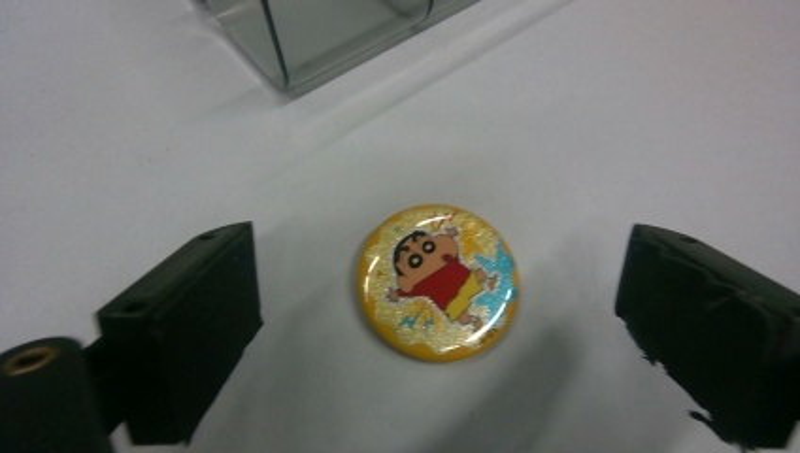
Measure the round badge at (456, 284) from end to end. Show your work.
Physical span ~ 4.5 cm
Opposite edges: (359, 284), (517, 284)
Span in pixels = 517 - 359 = 158 px
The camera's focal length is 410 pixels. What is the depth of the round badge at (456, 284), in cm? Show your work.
Distance from the camera = focal length * physical span / span in pixels = 410 * 4.5 / 158 = 11.7 cm
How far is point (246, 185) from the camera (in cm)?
13.2
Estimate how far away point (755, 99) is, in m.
0.156
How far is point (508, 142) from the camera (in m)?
0.143
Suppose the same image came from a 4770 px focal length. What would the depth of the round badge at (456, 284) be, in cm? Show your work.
Distance from the camera = focal length * physical span / span in pixels = 4770 * 4.5 / 158 = 135.9 cm
